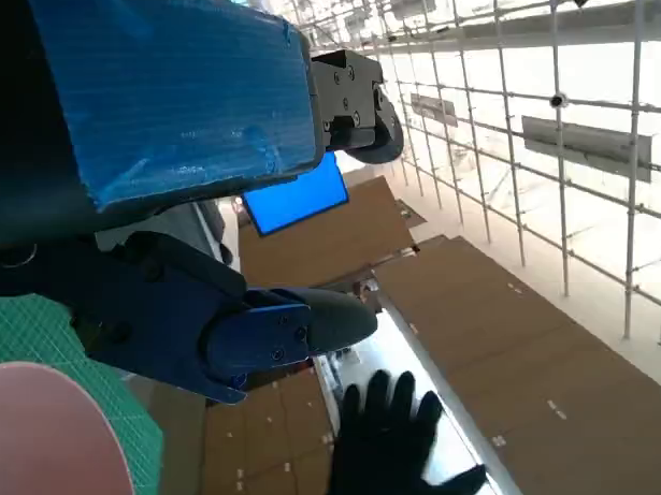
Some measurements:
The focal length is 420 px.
Camera-to-point (x=386, y=360) range? Tell me briefly. 319 cm, roughly.
Camera-to-point (x=650, y=221) range? Tell me briefly. 254 cm, roughly.
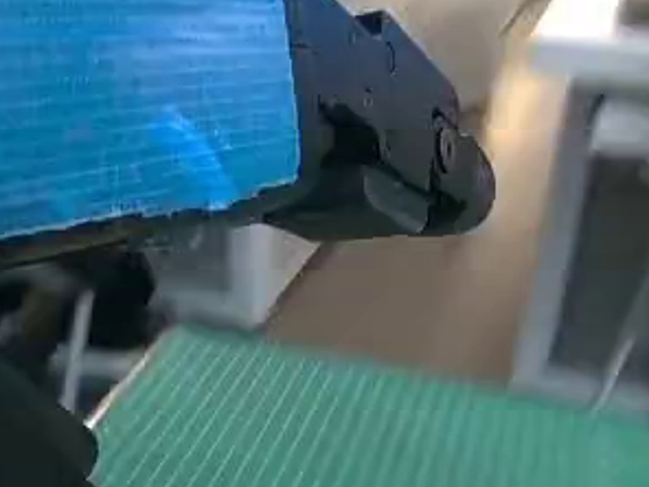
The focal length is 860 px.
Camera-to-point (x=584, y=303) range? Tell me briefly. 132 cm, roughly.
Camera-to-point (x=279, y=444) range? Tell me briefly. 44 cm, roughly.
